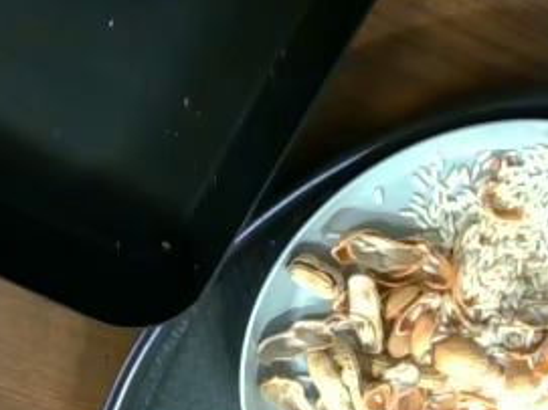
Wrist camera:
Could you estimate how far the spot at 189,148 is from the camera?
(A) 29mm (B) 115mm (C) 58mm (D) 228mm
D
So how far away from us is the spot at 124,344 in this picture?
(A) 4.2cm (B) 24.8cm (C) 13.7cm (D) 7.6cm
B
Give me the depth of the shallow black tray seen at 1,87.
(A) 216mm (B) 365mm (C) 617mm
A
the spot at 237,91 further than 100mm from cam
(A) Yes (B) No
A
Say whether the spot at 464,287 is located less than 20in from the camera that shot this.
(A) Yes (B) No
A
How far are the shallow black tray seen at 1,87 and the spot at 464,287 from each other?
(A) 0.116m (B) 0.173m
B
